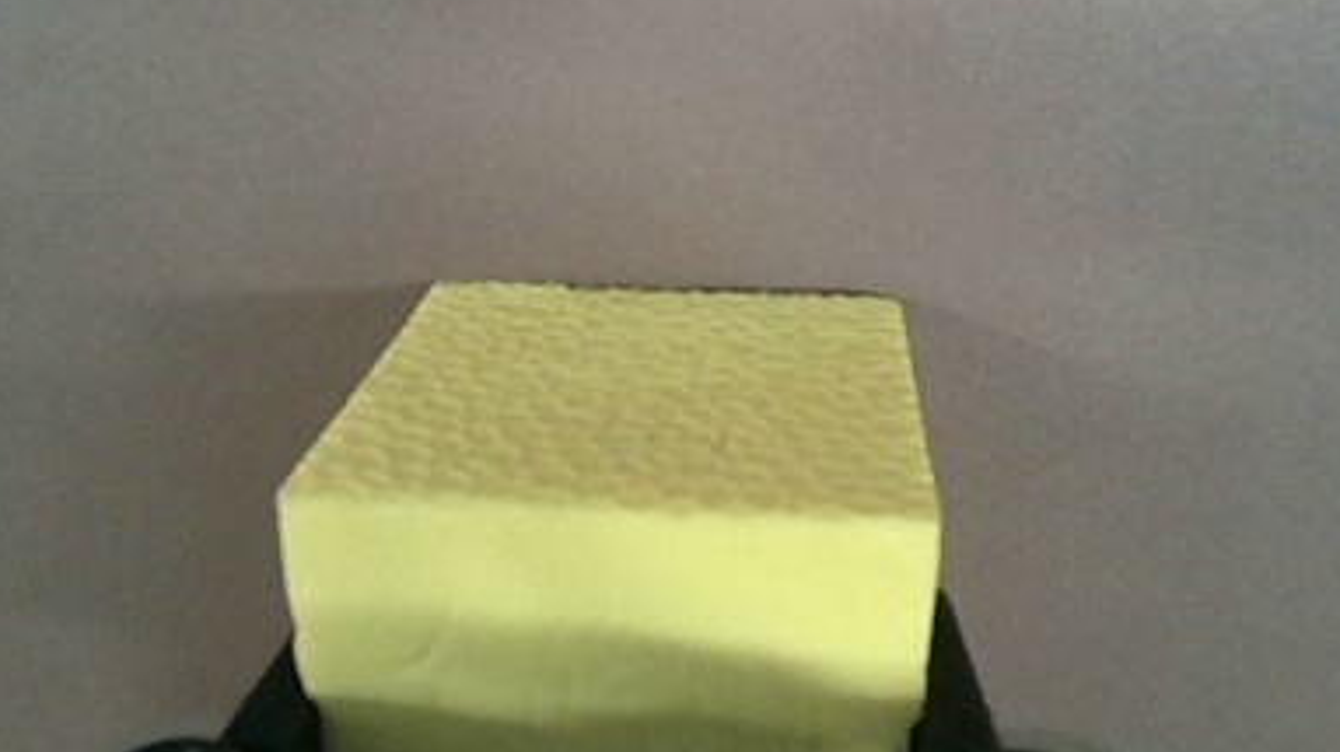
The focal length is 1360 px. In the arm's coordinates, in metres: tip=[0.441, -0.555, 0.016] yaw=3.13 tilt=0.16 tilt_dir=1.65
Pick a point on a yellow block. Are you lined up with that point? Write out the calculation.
Yellow block: pixel (621, 645)
Spot straight below the gripper: (636, 695)
Offset right in the picture ≈ 0.002 m
Offset up in the picture ≈ 0.029 m
Picture right, in the arm's axes = (cos(yaw), sin(yaw)) = (cos(3.13), sin(3.13)) = (-1.000, 0.012)
Picture up, in the arm's axes = (-sin(yaw), cos(yaw)) = (-0.012, -1.000)
Move = offset right * picture right + offset up * picture up = 0.002 * (-1.000, 0.012) + 0.029 * (-0.012, -1.000) = (-0.002, -0.029) m
Target = tip + move = (0.441, -0.555) + (-0.002, -0.029) = (0.439, -0.584) m
Length of the move = sqrt((-0.002)^2 + (-0.029)^2) = 0.029 m
Lined up (within 0.02 m)? 0.029 >= 0.02, so no
